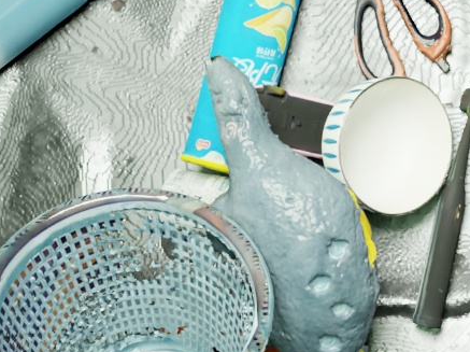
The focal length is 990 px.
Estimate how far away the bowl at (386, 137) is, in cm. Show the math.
Edges: (391, 75), (392, 215)
Actual size ≈ 12.0 cm
Size in the image = √((392 - 391)² + (215 - 75)²) = 140 px
Depth = focal length · actual size / size in the image = 990 · 12.0 / 140 = 84.9 cm
